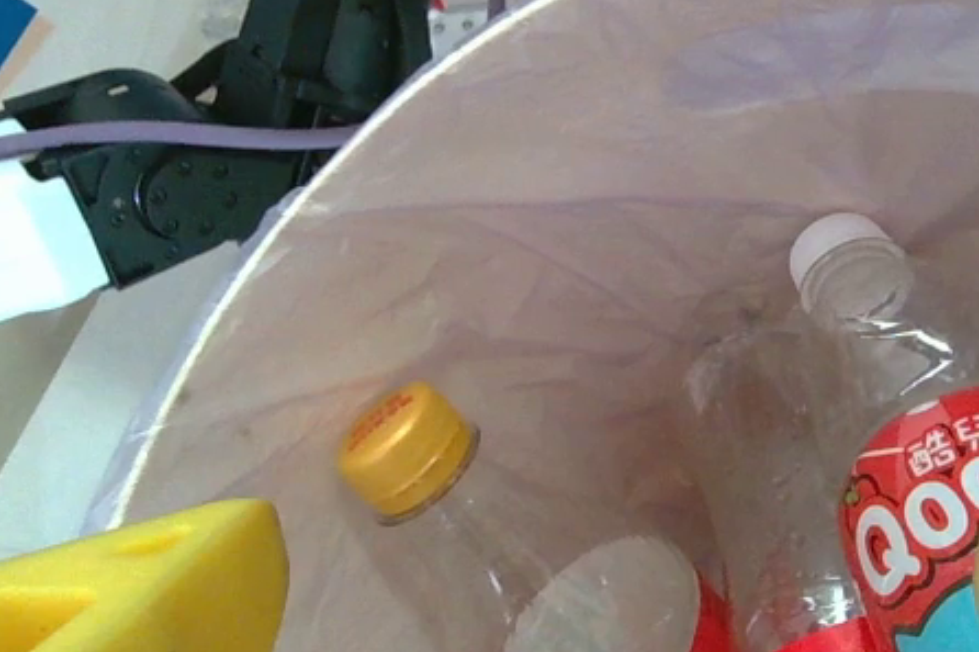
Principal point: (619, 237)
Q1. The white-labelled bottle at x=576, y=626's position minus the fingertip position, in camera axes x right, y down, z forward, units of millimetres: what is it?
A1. (-12, 65, 124)

